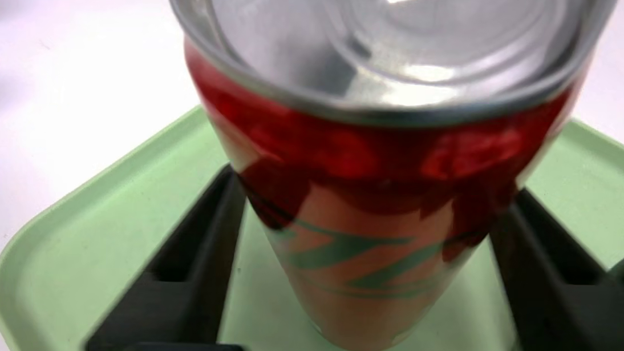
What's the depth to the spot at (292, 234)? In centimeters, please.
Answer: 9.4cm.
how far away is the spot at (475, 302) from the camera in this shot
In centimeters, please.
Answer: 16.4cm.
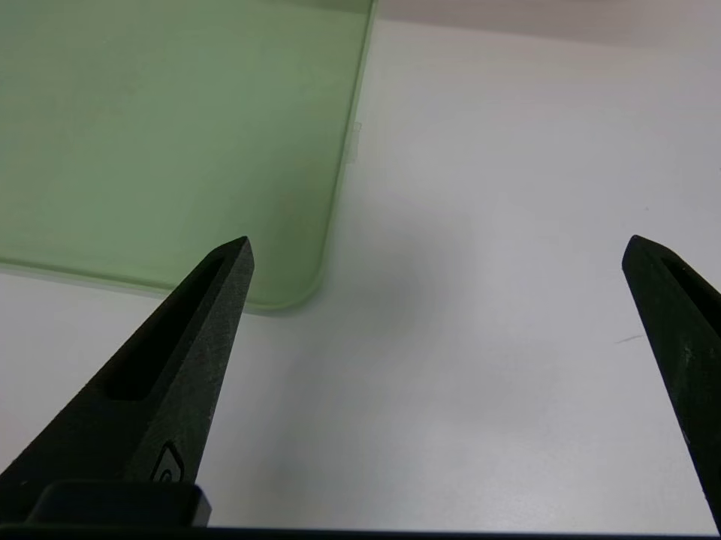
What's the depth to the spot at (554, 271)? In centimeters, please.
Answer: 30.6cm.
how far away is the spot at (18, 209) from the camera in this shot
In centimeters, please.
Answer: 35.1cm.
